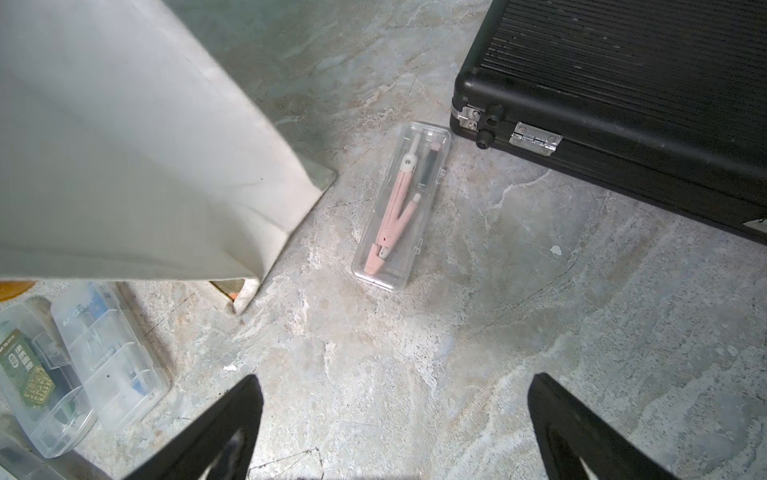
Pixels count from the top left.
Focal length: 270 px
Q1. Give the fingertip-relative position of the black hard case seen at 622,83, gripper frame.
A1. Right: 0.158 m; up: 0.094 m; forward: 0.148 m.

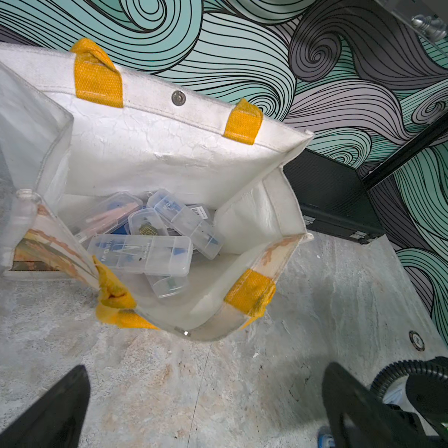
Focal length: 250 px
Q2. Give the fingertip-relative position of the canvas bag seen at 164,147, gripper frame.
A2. Left: 0.045 m; up: 0.040 m; forward: 0.212 m.

